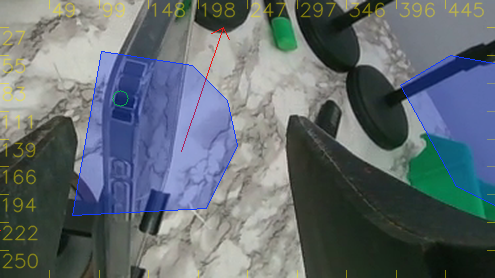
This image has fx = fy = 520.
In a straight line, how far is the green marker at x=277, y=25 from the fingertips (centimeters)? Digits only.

42.0

